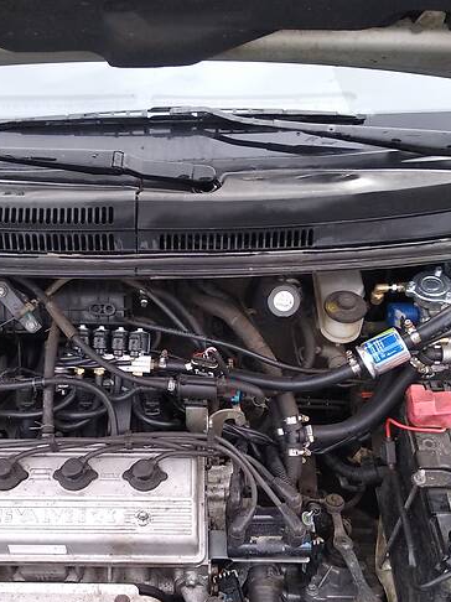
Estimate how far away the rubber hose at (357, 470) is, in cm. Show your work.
Edges: (322, 457), (386, 471)
True span: about 9.3 cm
Span in the image = sqrt((386 - 322)^2 + (471 - 457)^2) = 66 px
Focal length: about 740 px
Distance from the camera = focal length * true span / span in the image = 740 * 9.3 / 66 = 104.3 cm
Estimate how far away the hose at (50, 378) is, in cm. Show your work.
Edges: (53, 320), (46, 438)
True span: about 15.9 cm
Span in the image = sqrt((53 - 46)^2 + (438 - 320)^2) = 118 px
Distance from the camera = focal length * true span / span in the image = 740 * 15.9 / 118 = 99.7 cm
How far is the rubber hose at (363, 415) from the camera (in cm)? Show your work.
Edges: (309, 443), (419, 376)
True span: about 17.3 cm
Span in the image = sqrt((419 - 309)^2 + (443 - 376)^2) = 129 px
Distance from the camera = focal length * true span / span in the image = 740 * 17.3 / 129 = 99.2 cm
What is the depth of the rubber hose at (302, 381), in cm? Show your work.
Edges: (230, 379), (359, 370)
True span: about 17.4 cm
Span in the image = sqrt((359 - 230)^2 + (379 - 370)^2) = 129 px
Distance from the camera = focal length * true span / span in the image = 740 * 17.4 / 129 = 99.8 cm
